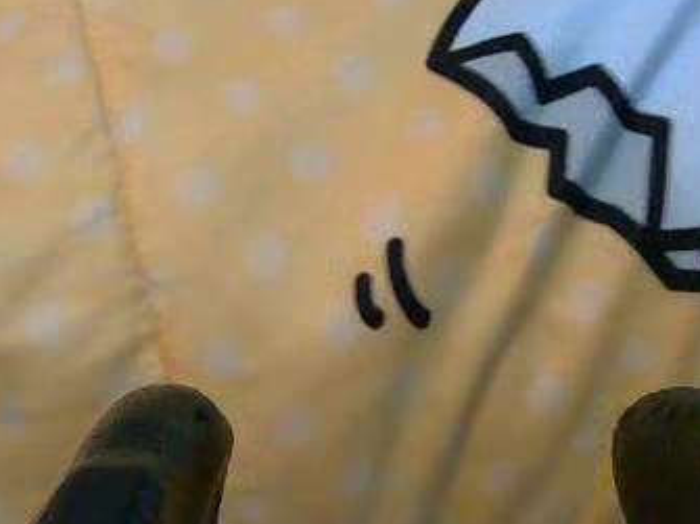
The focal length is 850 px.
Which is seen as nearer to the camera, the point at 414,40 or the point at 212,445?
the point at 212,445

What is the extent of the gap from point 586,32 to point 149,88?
132 millimetres

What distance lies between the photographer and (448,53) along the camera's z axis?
26.3 centimetres

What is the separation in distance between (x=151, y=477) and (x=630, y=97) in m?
0.220

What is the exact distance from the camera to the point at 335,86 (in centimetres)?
25.5

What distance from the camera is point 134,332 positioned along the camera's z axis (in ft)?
0.803

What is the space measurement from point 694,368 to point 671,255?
0.036 m

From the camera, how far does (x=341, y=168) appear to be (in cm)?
25.0

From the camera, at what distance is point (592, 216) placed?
0.840ft

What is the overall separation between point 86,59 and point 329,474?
0.148 metres

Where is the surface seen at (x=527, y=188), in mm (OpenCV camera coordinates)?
(52, -21, 255)

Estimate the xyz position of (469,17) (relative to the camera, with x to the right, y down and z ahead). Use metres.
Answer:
(0.036, -0.074, 0.268)

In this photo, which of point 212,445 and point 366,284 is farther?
point 366,284

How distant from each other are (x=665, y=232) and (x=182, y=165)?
144 millimetres

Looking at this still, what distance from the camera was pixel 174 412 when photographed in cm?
9.3

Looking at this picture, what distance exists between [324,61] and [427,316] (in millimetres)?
81

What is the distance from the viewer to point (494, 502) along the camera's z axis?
264 millimetres

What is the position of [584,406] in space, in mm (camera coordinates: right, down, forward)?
(72, 45, 259)

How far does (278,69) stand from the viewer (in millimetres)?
259

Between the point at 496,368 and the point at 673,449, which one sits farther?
the point at 496,368

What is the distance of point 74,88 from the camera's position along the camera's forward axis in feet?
0.874
